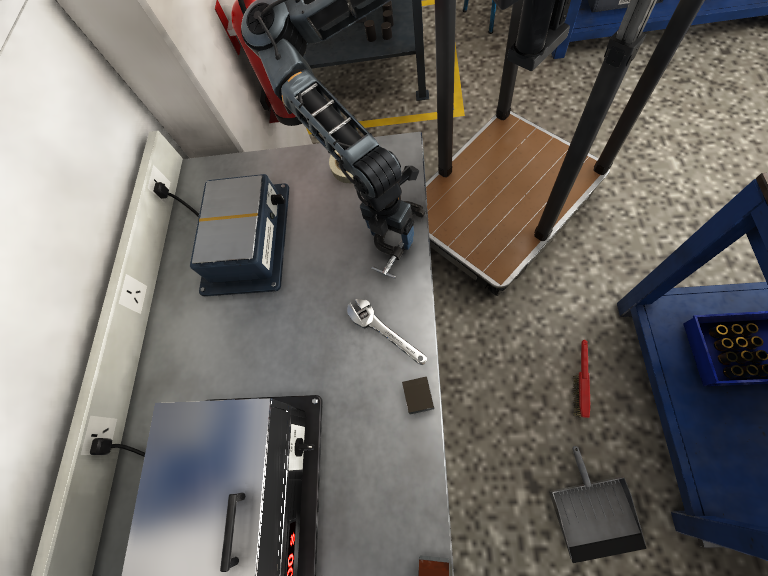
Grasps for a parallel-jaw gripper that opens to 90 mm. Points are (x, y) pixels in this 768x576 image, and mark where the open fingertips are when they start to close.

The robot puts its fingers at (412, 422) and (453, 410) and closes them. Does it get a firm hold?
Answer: No

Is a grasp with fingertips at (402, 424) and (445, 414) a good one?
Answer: No

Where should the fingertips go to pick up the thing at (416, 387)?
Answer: [[401, 400], [435, 392]]

